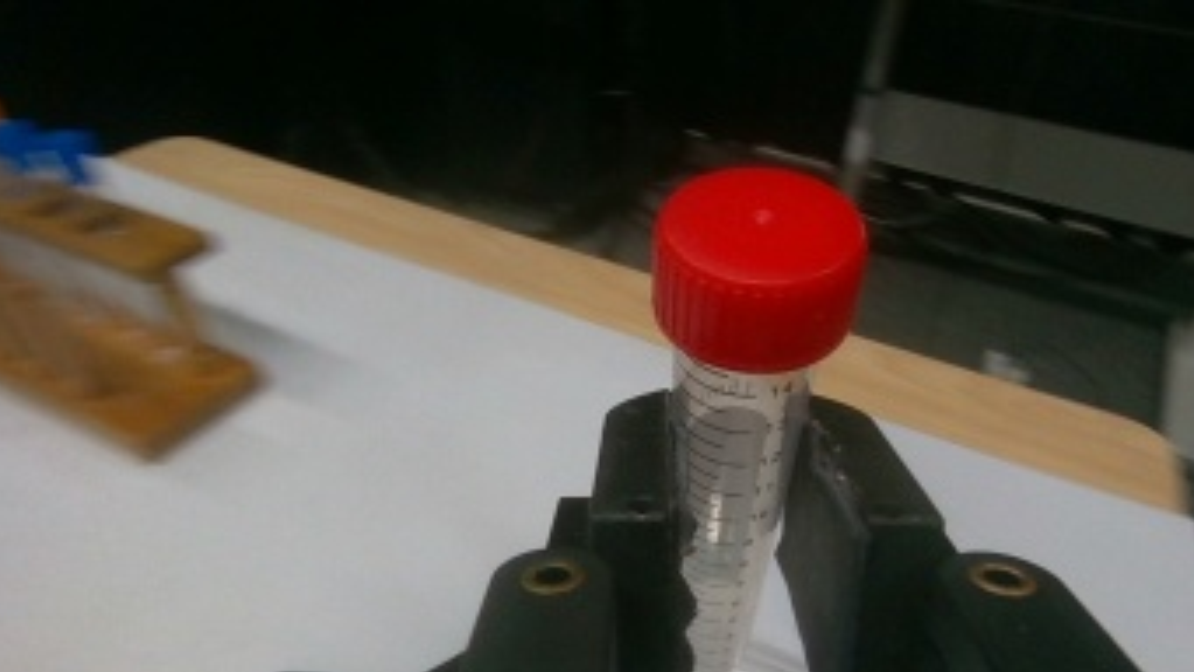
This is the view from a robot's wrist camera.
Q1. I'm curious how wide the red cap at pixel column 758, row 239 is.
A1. Roughly 16 mm

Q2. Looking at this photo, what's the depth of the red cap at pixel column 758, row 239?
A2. Roughly 59 mm

